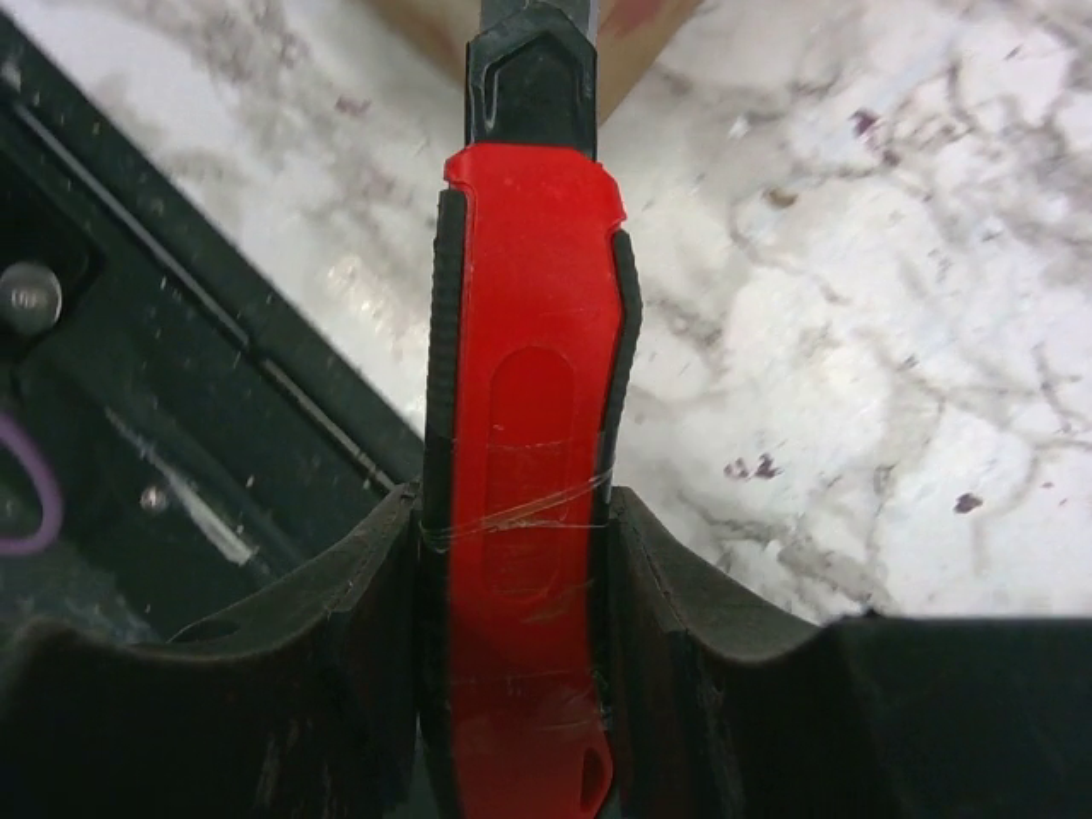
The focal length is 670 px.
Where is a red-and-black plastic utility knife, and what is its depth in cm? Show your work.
Pixel: (536, 299)
Edges: (428, 403), (620, 414)
Apparent span = √((620 − 428)² + (414 − 403)²) = 192 px
Physical span ≈ 3.2 cm
Distance from the camera = focal length × physical span / apparent span = 670 × 3.2 / 192 = 11.2 cm
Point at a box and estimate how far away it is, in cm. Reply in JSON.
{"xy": [635, 26], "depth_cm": 24.8}
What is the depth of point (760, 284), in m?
0.259
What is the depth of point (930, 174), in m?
0.248
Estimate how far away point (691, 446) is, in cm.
27.0
